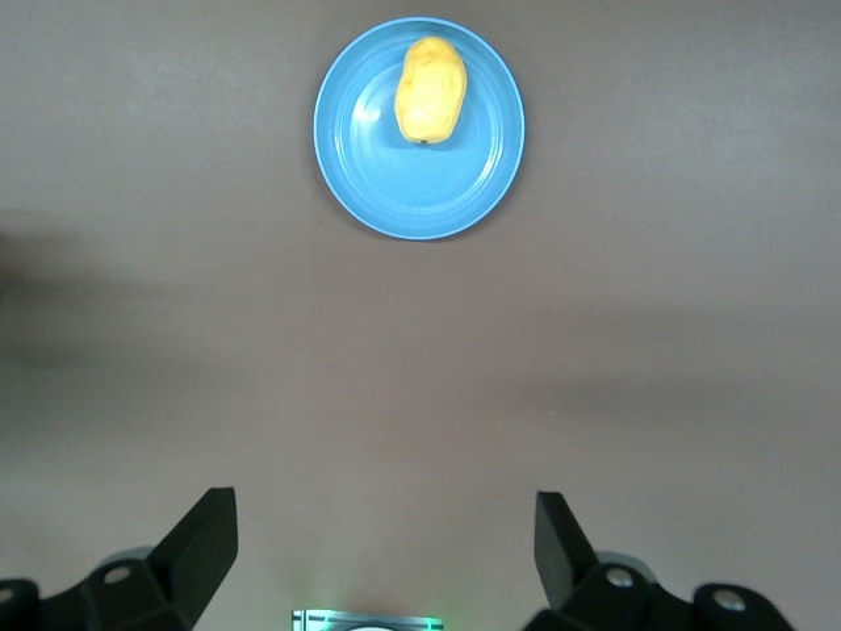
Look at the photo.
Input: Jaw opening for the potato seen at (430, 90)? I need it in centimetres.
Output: 5.9 cm
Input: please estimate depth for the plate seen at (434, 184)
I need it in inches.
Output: 19.9 in
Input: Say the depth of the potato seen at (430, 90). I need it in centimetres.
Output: 44.1 cm
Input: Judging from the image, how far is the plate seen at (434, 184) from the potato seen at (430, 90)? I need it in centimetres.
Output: 9.3 cm
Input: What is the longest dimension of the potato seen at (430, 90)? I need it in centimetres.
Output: 9.0 cm
